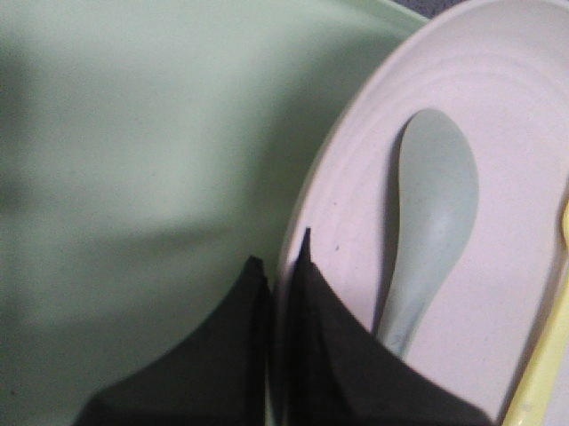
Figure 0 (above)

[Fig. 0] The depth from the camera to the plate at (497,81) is 7.3 in.
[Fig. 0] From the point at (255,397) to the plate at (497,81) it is 6.5 in.
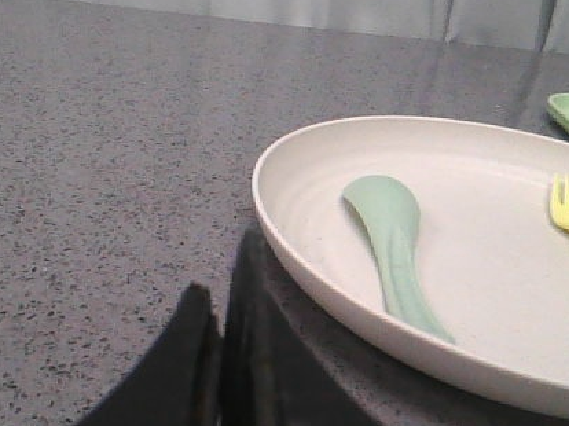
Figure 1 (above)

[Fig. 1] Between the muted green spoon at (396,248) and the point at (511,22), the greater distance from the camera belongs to the point at (511,22).
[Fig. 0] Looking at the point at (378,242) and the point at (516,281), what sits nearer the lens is the point at (378,242).
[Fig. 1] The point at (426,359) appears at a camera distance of 8.8 in.
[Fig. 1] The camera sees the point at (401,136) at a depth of 15.3 in.
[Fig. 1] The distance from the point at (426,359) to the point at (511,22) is 24.3 in.
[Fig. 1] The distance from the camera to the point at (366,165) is 14.6 in.
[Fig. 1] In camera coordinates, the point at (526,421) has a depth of 8.9 in.
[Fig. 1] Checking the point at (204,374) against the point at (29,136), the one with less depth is the point at (204,374).
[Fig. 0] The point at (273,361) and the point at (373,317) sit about 2.8 in from each other.
